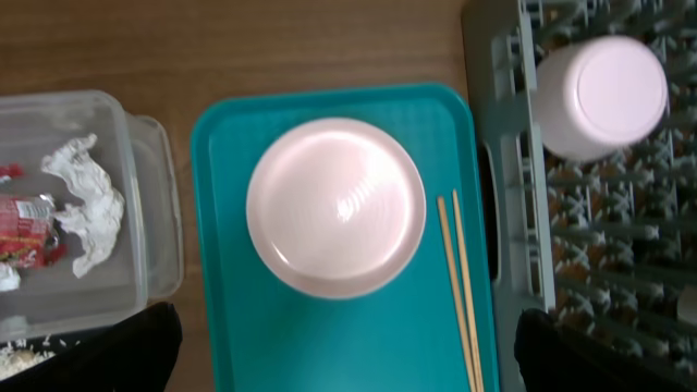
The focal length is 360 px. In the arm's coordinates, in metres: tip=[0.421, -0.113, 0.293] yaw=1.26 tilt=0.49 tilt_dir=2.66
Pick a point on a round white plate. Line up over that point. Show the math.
Round white plate: at (338, 199)
Spot straight below the gripper: (323, 236)
Gap right in the picture ≈ 0.015 m
Gap up in the picture ≈ 0.039 m
Picture right, in the arm's axes = (cos(yaw), sin(yaw)) = (cos(1.26), sin(1.26)) = (0.306, 0.952)
Picture up, in the arm's axes = (-sin(yaw), cos(yaw)) = (-0.952, 0.306)
Move = gap right * picture right + gap up * picture up = 0.015 * (0.306, 0.952) + 0.039 * (-0.952, 0.306) = (-0.033, 0.026) m
Goal = tip + move = (0.421, -0.113) + (-0.033, 0.026) = (0.388, -0.087) m
Distance to move = sqrt((-0.033)^2 + 0.026^2) = 0.042 m
Lined up to begin with (within 0.02 m)? 0.042 >= 0.02, so no
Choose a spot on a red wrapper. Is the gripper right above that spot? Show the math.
Red wrapper: at (25, 211)
Spot straight below the gripper: (323, 236)
Gap right in the picture ≈ -0.294 m
Gap up in the picture ≈ 0.022 m
Picture right, in the arm's axes = (cos(yaw), sin(yaw)) = (cos(1.26), sin(1.26)) = (0.306, 0.952)
Picture up, in the arm's axes = (-sin(yaw), cos(yaw)) = (-0.952, 0.306)
Move = gap right * picture right + gap up * picture up = -0.294 * (0.306, 0.952) + 0.022 * (-0.952, 0.306) = (-0.111, -0.273) m
Goal = tip + move = (0.421, -0.113) + (-0.111, -0.273) = (0.310, -0.386) m
Distance to move = sqrt((-0.111)^2 + (-0.273)^2) = 0.295 m
Lined up (within 0.02 m)? 0.295 >= 0.02, so no
